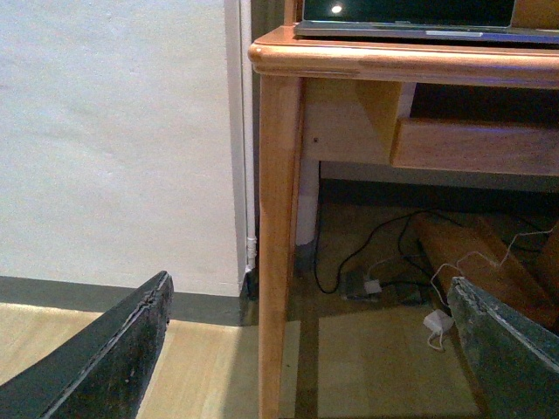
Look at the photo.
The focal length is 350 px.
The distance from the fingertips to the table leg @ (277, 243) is 33.5 centimetres.
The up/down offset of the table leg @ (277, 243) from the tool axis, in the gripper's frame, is 18.0 centimetres down.
